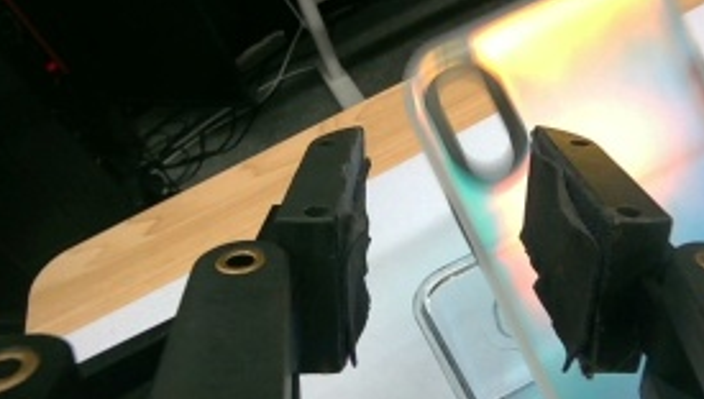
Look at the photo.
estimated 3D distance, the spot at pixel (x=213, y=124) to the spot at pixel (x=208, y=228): 150.5 cm
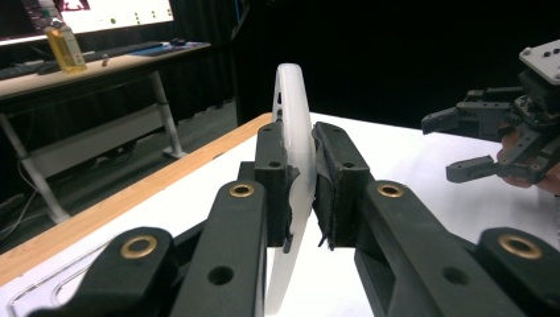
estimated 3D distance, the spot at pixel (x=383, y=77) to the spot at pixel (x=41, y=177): 162.4 cm
